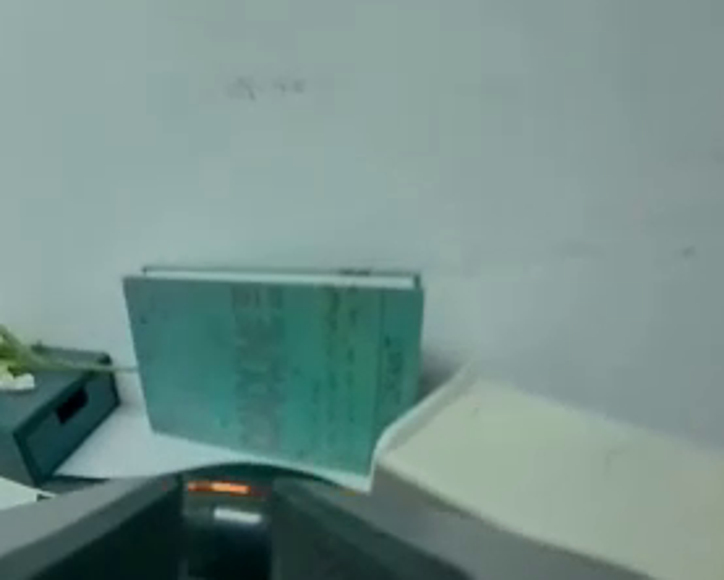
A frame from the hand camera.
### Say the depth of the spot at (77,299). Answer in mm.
The spot at (77,299) sits 350 mm from the camera.

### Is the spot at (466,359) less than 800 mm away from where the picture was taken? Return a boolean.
true

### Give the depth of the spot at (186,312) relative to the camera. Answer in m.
In this image, the depth of the spot at (186,312) is roughly 0.302 m.

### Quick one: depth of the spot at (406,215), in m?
The spot at (406,215) appears at a camera distance of 0.326 m.

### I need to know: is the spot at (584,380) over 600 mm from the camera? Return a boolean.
false

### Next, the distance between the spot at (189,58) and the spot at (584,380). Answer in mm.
The estimated distance from the spot at (584,380) to the spot at (189,58) is 457 mm.

